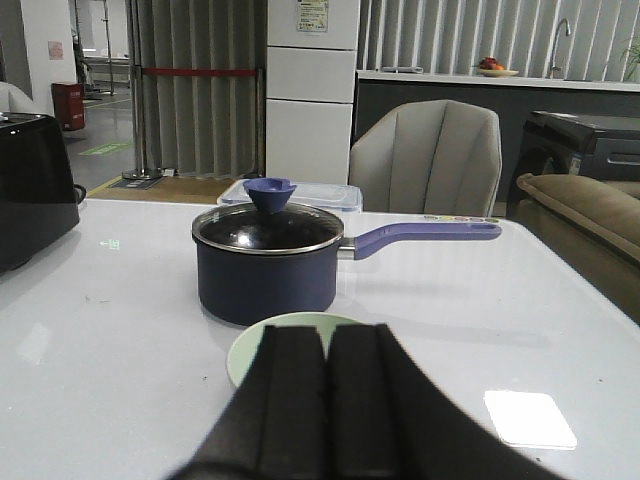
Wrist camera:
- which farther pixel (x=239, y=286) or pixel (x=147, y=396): pixel (x=239, y=286)
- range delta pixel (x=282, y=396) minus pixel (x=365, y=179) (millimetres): -1529
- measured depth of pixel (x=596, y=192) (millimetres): 1445
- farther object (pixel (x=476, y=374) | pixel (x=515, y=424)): pixel (x=476, y=374)
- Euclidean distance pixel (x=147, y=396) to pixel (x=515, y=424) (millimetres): 304
